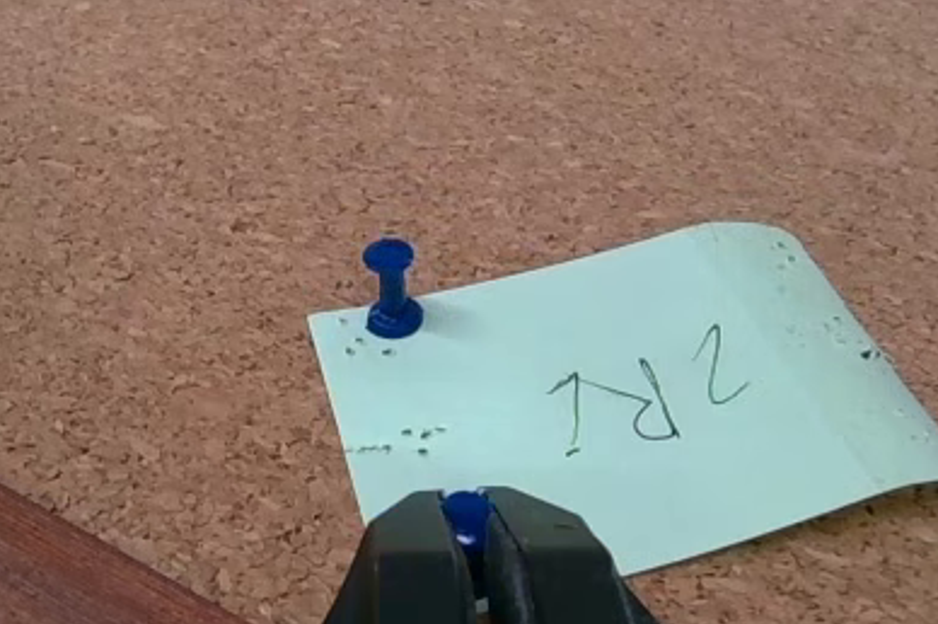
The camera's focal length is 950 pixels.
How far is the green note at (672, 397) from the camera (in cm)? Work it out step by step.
Actual size ≈ 7.3 cm
Opposite edges: (351, 472), (879, 349)
Size in pixels = √((879 − 351)² + (472 − 349)²) = 542 px
Depth = focal length × actual size / size in pixels = 950 × 7.3 / 542 = 12.8 cm
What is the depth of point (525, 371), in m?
0.126
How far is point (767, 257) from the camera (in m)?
0.139
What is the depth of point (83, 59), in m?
0.178
